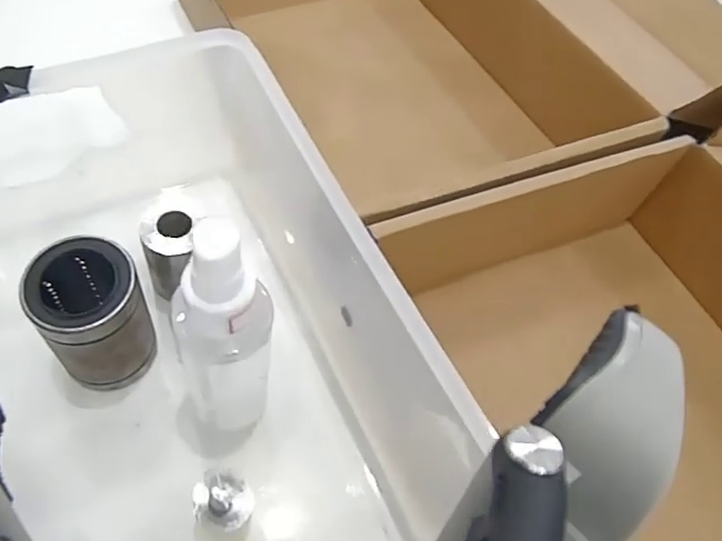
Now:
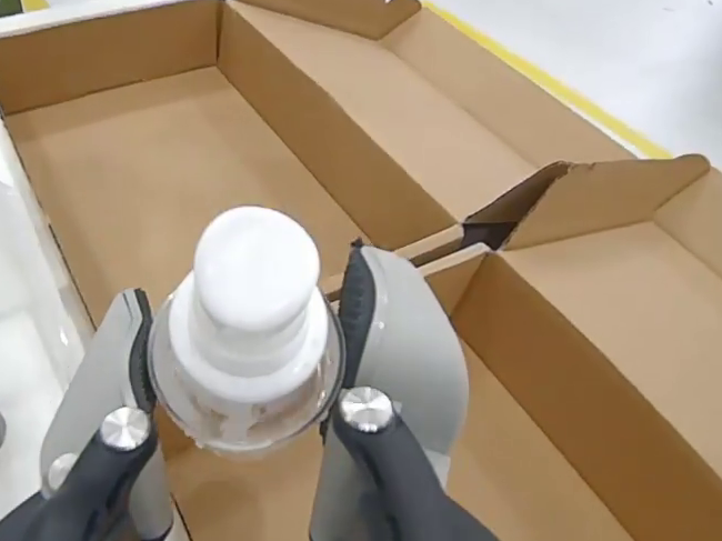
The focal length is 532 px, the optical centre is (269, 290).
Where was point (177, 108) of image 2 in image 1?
[350, 2]
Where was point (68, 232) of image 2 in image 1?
hidden
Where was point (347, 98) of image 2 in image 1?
out of view
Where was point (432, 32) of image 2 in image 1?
out of view
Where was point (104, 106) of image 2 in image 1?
out of view
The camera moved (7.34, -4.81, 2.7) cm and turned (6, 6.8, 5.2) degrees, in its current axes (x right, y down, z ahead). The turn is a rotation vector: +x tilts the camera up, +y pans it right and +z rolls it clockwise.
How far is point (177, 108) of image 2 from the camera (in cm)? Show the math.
Same point in image 1: (350, 2)
Lens distortion: small
Corrected for the turn = (350, 2) rotated by (-6, -6.8, -5.2) degrees = (261, 69)
Shift in x = 261 − 177 = 84 px
Pixels from centre = 261 − 269 = -8 px
Depth = (focal length × move right − pixels from centre × move ahead) ÷ shift = (532 × 7.34 − (-8) × 2.7) ÷ 84 = (3904.88 − (-21.6)) ÷ 84 = 3926.48 ÷ 84 = 46.7 cm
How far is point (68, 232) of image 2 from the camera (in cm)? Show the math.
Same point in image 1: hidden, so can't triangulate
Depth by eye ≈ 36.5 cm
